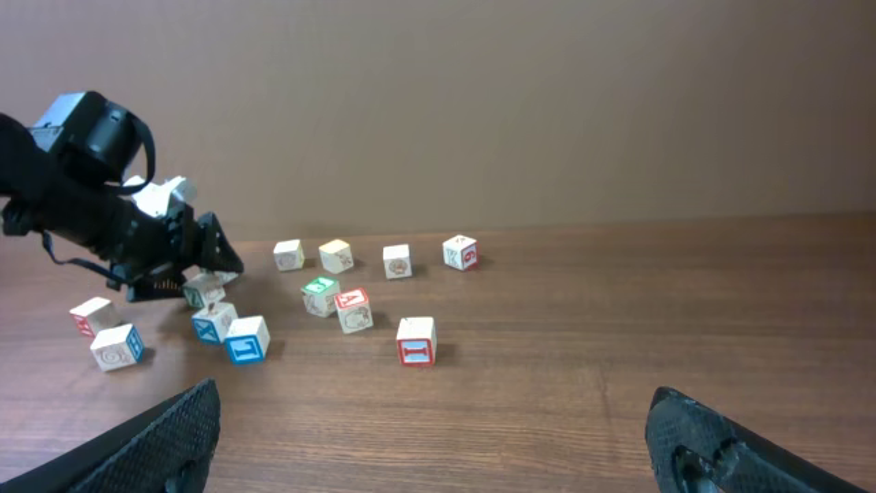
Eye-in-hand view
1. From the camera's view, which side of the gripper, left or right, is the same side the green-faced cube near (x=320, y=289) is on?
left
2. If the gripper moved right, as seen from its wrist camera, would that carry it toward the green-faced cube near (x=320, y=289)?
no
